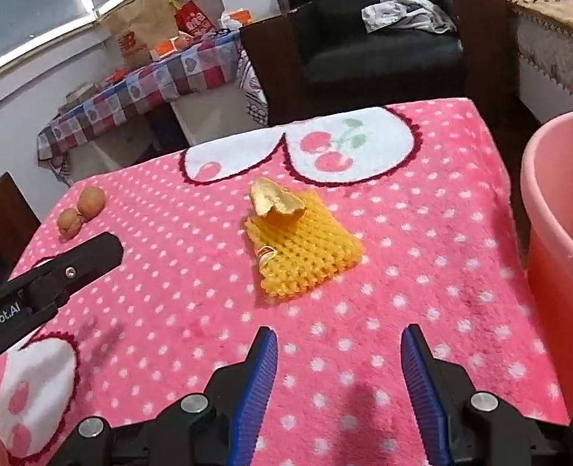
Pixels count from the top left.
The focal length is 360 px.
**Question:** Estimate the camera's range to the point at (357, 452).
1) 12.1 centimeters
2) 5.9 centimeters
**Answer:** 1)

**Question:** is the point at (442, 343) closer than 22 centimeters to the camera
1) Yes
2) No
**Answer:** 1)

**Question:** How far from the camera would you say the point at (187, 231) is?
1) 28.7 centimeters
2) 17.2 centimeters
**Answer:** 1)

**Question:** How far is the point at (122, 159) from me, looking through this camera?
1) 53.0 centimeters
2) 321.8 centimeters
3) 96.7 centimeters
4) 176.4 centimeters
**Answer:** 4)

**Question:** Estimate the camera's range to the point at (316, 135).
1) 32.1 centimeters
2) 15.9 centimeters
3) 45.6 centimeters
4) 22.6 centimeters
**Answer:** 1)

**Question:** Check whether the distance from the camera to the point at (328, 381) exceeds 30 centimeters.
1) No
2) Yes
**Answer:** 1)

